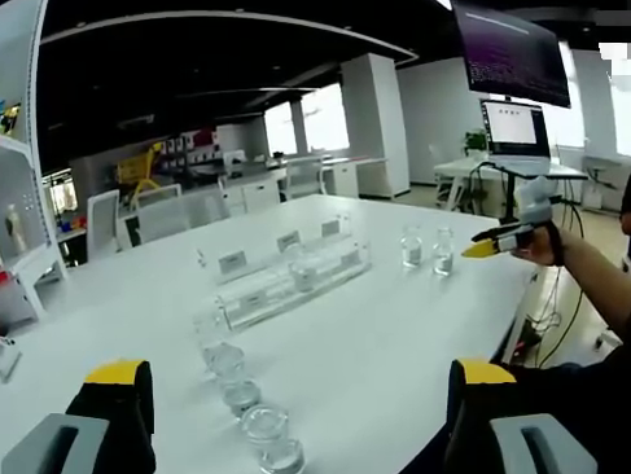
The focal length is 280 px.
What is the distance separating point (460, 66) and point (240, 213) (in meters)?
4.646

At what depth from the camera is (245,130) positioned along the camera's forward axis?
5.565 m

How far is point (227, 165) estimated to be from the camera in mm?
5342

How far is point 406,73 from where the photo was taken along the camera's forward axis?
470.0 centimetres

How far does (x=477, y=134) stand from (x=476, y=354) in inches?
114.22

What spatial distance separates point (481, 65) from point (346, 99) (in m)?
4.352

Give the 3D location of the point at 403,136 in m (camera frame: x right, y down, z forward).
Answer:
(1.624, -1.813, 4.611)

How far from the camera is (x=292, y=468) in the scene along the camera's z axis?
0.180 metres

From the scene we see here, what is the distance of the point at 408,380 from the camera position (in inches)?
11.57

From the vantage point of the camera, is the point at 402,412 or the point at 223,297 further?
the point at 223,297

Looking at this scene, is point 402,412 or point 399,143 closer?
point 402,412

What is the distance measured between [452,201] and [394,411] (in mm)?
2347

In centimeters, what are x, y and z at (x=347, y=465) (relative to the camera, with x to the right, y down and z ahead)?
(3.5, 22.0, 19.6)

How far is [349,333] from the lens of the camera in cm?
40.3

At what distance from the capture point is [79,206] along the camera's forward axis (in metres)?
3.879

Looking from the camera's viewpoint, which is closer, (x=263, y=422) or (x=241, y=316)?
(x=263, y=422)

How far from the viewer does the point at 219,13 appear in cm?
201.9

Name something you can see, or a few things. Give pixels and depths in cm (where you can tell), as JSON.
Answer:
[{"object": "rack", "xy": [297, 272], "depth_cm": 51.5}, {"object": "monitor", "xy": [513, 56]}]
